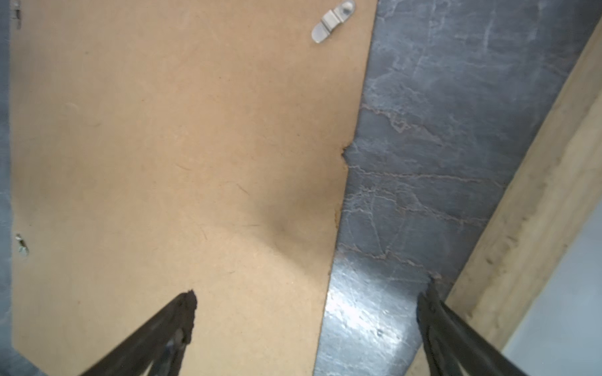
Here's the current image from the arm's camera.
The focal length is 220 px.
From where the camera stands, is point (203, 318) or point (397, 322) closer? point (397, 322)
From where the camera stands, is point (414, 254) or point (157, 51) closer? point (414, 254)
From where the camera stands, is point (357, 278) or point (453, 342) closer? point (453, 342)
